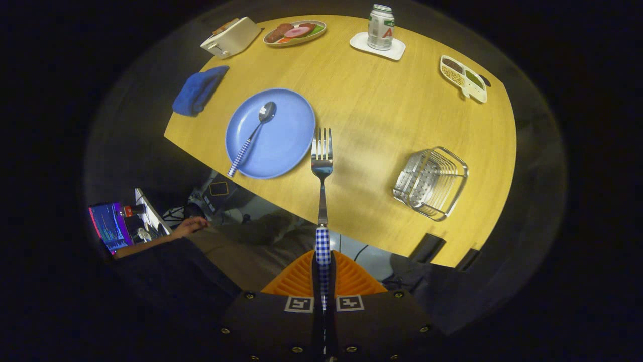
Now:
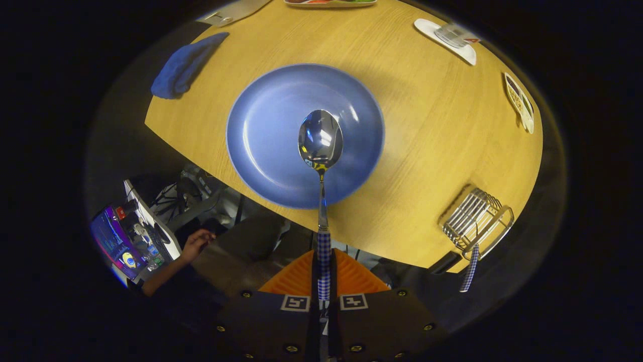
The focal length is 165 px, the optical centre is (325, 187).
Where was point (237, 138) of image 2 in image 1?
[232, 139]
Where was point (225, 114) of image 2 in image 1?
[227, 127]
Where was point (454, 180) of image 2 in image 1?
[392, 151]
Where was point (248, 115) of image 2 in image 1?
[240, 126]
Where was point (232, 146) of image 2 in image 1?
[229, 146]
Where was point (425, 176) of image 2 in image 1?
[361, 150]
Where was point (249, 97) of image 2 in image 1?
[240, 114]
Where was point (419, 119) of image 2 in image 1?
[347, 112]
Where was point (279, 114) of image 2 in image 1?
[258, 123]
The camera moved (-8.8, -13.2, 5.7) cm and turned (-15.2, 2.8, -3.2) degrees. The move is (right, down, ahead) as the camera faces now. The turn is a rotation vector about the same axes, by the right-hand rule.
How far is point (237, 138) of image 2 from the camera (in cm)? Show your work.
In image 1: (232, 139)
Lens distortion: too large to triangulate
Depth ~ 20.3 cm
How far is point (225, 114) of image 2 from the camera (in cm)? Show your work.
In image 1: (227, 127)
Lens distortion: too large to triangulate
Depth ~ 21.2 cm
